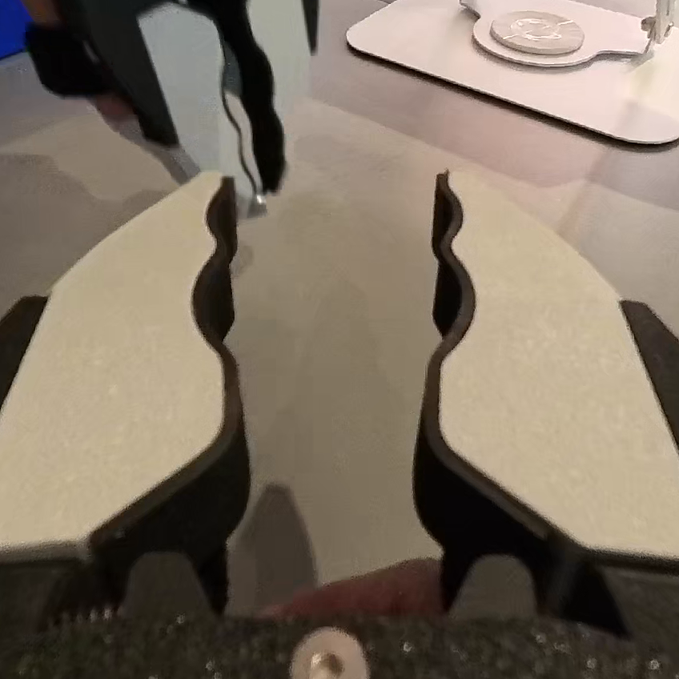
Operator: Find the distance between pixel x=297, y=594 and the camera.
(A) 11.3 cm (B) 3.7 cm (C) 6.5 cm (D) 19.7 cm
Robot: D
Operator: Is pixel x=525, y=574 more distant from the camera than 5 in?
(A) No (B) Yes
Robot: A
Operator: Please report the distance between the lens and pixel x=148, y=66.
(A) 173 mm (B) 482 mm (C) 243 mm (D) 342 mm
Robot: A
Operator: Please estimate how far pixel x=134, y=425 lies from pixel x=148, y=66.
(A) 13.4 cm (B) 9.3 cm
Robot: A
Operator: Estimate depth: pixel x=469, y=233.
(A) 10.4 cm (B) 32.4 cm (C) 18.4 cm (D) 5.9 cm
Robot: A
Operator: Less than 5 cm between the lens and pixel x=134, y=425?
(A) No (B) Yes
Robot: A
